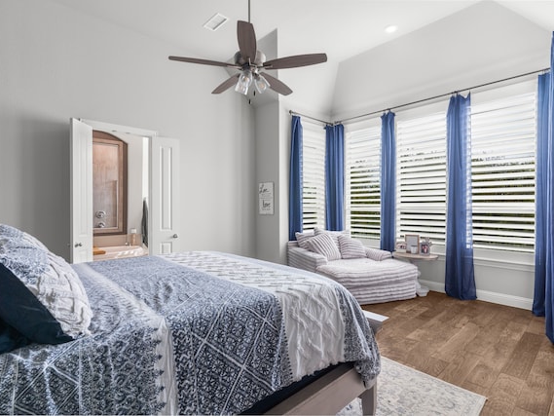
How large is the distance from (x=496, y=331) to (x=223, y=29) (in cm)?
440

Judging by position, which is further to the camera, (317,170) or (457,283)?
(317,170)

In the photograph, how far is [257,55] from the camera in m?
2.26

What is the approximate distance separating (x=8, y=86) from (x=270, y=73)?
2.81 meters

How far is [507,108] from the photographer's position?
3643 millimetres

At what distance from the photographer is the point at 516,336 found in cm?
279

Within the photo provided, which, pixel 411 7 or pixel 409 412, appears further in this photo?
pixel 411 7

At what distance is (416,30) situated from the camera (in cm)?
390

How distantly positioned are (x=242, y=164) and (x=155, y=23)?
2.10 metres

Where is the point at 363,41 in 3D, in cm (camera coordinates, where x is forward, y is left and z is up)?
(410, -119, 228)

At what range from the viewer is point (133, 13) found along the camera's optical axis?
3270 millimetres

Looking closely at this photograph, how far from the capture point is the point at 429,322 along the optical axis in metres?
3.11

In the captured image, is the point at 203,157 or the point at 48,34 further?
the point at 203,157

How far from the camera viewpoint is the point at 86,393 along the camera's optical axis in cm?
87

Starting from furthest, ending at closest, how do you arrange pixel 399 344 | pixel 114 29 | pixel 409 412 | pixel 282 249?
pixel 282 249, pixel 114 29, pixel 399 344, pixel 409 412

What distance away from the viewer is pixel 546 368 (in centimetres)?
222

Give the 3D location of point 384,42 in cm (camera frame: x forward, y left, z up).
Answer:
(415, -148, 230)

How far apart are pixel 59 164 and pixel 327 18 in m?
3.48

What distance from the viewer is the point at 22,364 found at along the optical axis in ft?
2.73

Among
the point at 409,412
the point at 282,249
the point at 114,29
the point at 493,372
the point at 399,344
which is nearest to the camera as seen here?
the point at 409,412

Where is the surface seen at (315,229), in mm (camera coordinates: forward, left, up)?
(4668, -607, -334)

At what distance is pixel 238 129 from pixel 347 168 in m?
1.99

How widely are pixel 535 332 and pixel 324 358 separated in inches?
104
